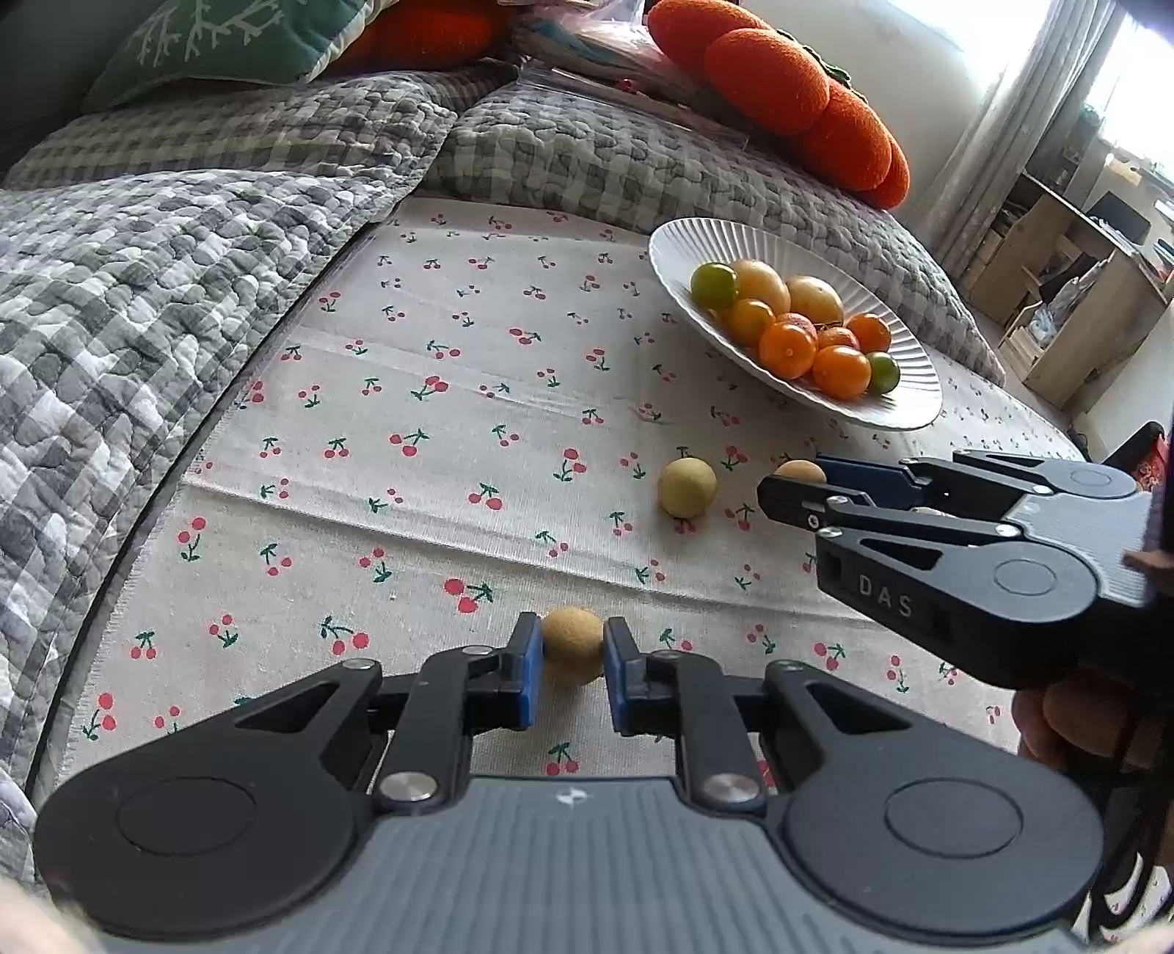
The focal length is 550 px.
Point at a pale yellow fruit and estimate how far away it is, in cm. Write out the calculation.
Location: (687, 485)
Endpoints: (687, 457), (687, 518)
Span in pixels = 518 - 457 = 61 px
Physical span: about 2.6 cm
Distance = focal length * physical span / span in pixels = 550 * 2.6 / 61 = 23.4 cm
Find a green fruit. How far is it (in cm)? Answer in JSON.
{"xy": [715, 282], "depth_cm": 28.4}
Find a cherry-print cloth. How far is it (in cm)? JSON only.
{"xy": [446, 452], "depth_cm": 22.9}
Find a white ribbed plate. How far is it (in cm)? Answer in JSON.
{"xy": [682, 243], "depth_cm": 32.4}
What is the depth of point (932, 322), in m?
0.416
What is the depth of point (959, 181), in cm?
150.6
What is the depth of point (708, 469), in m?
0.230
